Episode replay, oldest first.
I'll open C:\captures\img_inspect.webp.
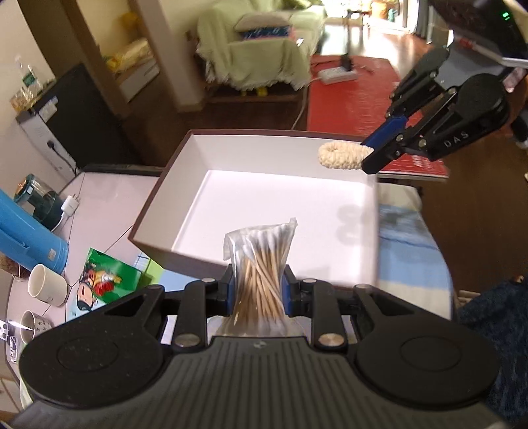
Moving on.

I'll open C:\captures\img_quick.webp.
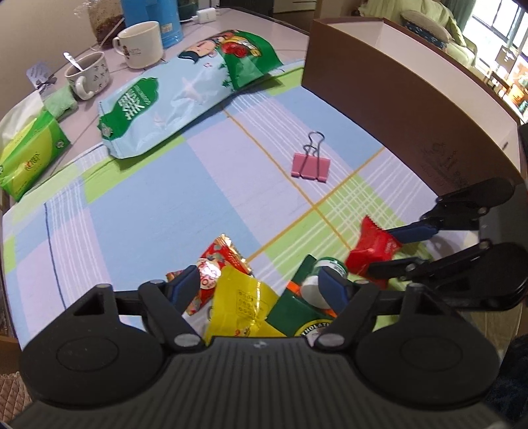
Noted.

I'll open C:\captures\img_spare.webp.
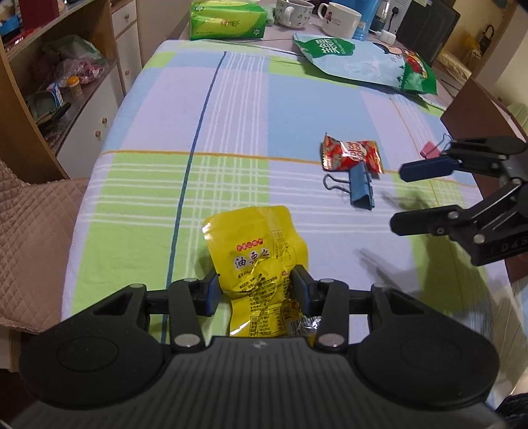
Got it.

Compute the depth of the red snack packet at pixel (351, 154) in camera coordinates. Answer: Roughly 231 mm from the viewpoint.
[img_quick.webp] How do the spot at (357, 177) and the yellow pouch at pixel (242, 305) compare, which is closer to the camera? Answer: The yellow pouch at pixel (242, 305) is closer to the camera.
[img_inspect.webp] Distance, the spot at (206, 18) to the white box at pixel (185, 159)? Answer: About 1702 mm, straight-line.
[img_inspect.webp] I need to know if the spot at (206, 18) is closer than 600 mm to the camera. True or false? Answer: False.
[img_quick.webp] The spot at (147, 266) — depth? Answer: I'd estimate 214 mm.
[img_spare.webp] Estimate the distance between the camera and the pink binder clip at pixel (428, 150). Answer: I'd say 281 mm.
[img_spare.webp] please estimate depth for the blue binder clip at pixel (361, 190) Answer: About 216 mm from the camera.
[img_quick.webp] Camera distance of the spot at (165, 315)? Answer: Estimated at 74 mm.
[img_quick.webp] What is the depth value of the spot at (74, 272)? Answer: The camera is 204 mm from the spot at (74, 272).
